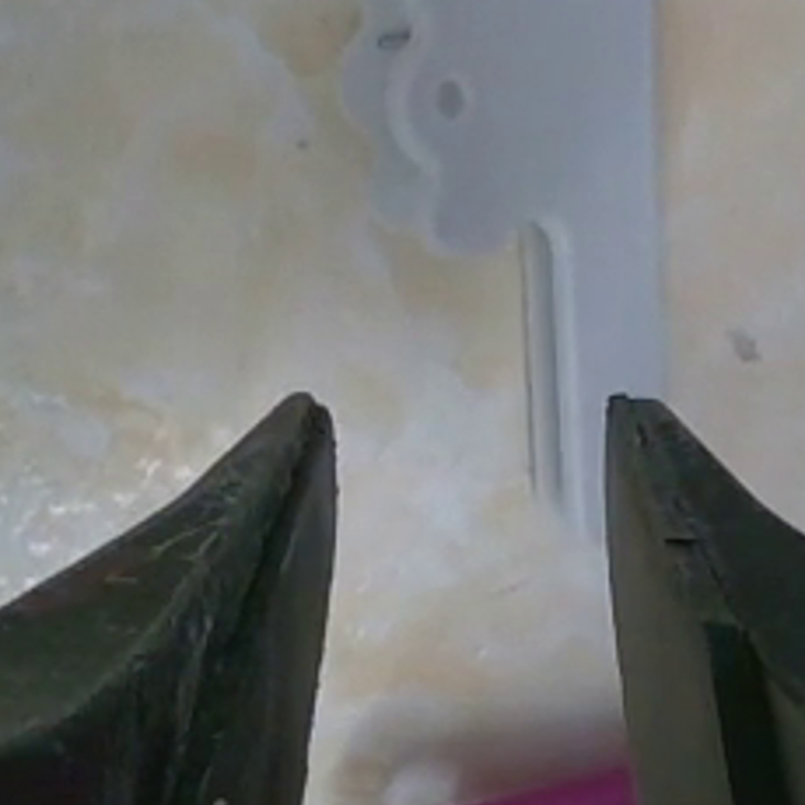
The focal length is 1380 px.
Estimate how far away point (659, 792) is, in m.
0.10
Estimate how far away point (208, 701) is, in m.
0.08
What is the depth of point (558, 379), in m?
0.22
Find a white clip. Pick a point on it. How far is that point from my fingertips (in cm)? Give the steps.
Where the fingertips would meet: at (476, 425), depth ~ 14.9 cm
White clip: at (498, 78), depth ~ 19.2 cm
Forward = object depth - fingertip depth = 19.2 - 14.9 = 4.3 cm
Right of the fingertips ~ 0.2 cm
Down from the fingertips ~ -4.2 cm
Straight-line distance = sqrt(forward**2 + right**2 + down**2) = sqrt(4.3**2 + 0.2**2 + (-4.2)**2) = 6.0 cm
